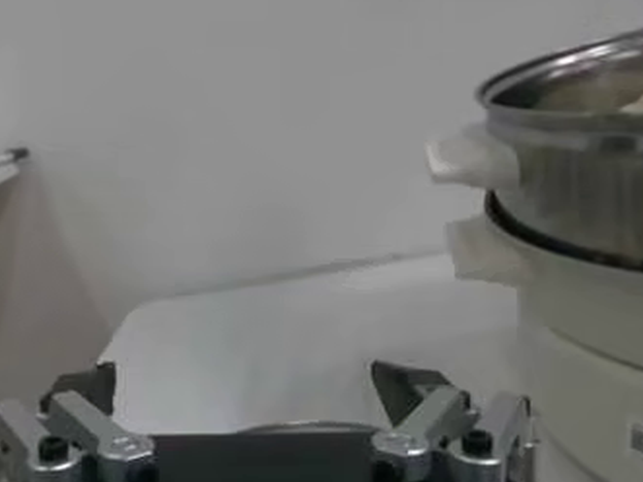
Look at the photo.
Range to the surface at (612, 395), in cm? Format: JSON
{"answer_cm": 35.4}
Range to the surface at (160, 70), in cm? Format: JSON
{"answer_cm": 68.8}
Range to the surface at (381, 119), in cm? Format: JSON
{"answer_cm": 70.5}
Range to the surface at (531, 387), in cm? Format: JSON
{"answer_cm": 43.2}
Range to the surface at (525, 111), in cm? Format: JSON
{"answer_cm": 33.4}
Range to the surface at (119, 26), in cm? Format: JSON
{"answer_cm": 67.3}
